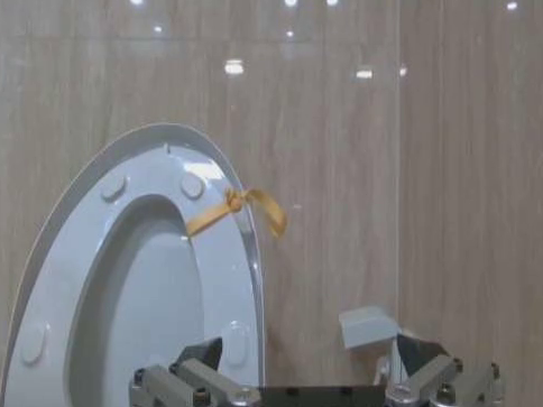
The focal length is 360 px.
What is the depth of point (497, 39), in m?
0.430
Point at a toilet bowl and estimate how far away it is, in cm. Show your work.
Pixel: (120, 292)
Edges: (14, 312), (261, 312)
Apparent size = 261 − 14 = 247 px
True size ≈ 38.0 cm
Depth = focal length × true size / apparent size = 360 × 38.0 / 247 = 55.4 cm
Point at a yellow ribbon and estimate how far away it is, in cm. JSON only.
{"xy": [235, 197], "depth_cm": 57.2}
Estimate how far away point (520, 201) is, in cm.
37.8
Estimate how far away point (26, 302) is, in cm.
55.3
